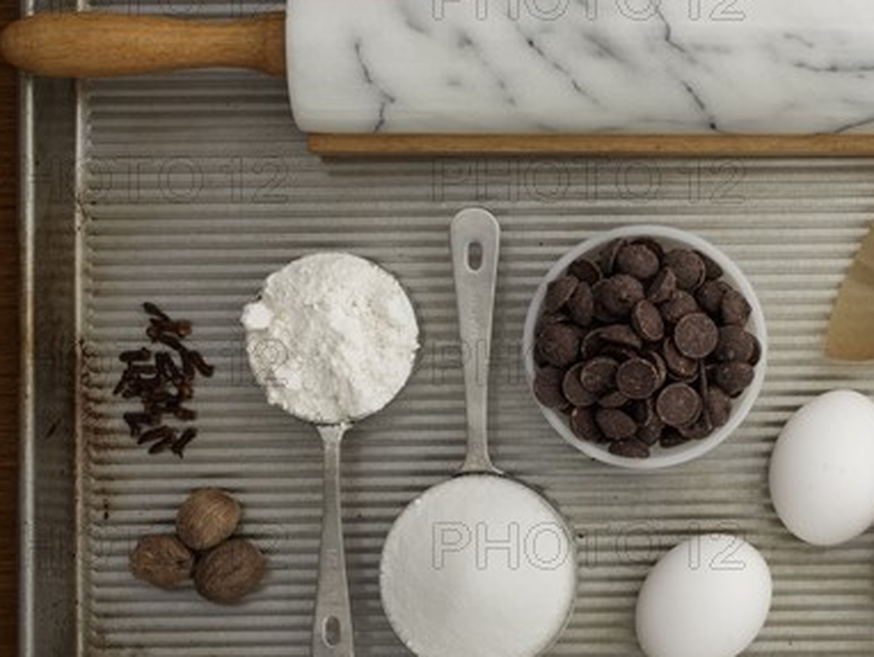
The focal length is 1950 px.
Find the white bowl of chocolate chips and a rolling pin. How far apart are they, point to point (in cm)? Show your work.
White bowl of chocolate chips: at (646, 346), depth: about 68.9 cm
Rolling pin: at (669, 58), depth: about 69.1 cm
Difference across the image: about 10.2 cm
Depth difference = 69.1 - 68.9 = 0.2 cm
Straight-line distance = sqrt(difference across the image^2 + depth difference^2) = sqrt(10.2^2 + 0.2^2) = 10.2 cm
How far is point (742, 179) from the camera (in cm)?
72.8
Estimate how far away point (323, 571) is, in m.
0.71
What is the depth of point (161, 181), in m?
0.73
